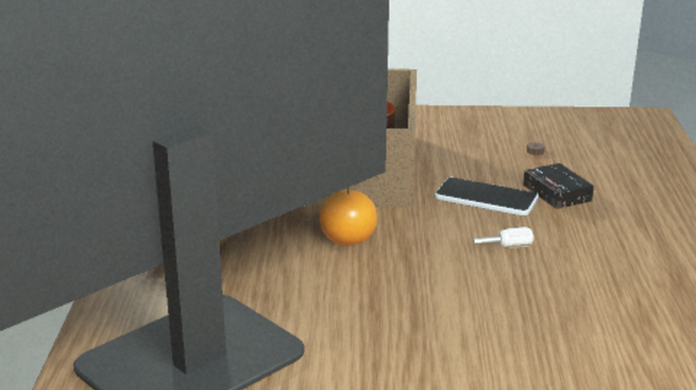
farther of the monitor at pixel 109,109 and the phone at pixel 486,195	the phone
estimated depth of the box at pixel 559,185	1.53 m
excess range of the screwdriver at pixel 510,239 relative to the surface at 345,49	0.22 m
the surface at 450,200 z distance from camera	1.54 m
